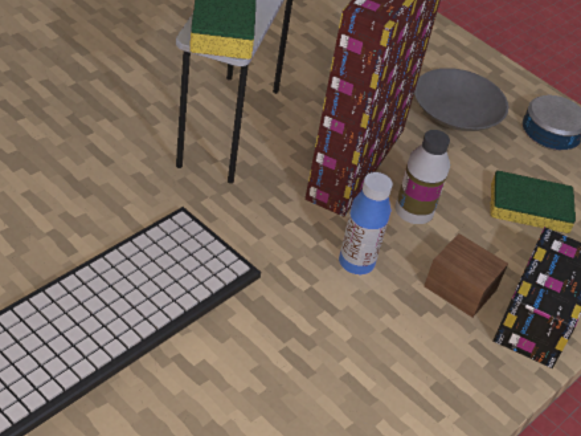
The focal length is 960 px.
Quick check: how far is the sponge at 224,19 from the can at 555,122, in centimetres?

About 51 centimeters.

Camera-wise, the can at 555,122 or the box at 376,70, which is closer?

The box.

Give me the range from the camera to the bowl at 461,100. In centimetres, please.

About 135 centimeters.

